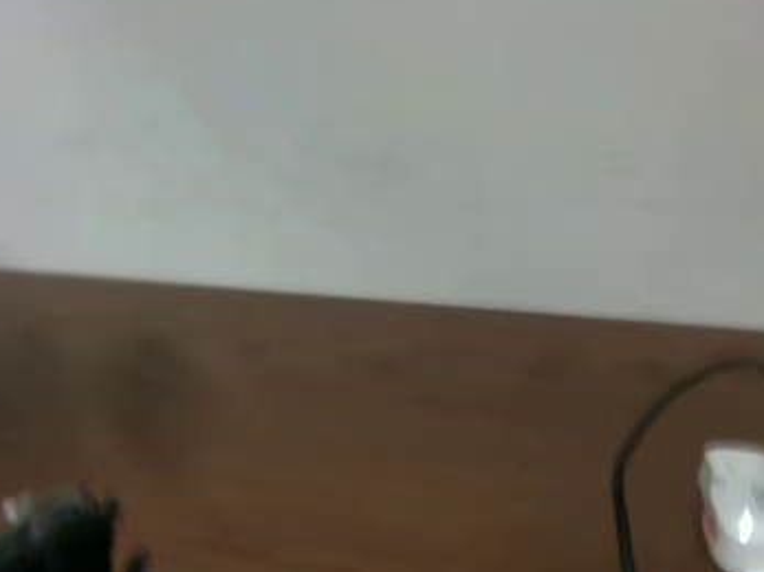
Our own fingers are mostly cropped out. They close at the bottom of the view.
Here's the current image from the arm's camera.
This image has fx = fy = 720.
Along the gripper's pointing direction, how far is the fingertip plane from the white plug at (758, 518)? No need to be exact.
9 inches

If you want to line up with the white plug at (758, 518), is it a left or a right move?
right

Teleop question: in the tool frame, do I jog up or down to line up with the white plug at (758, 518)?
down

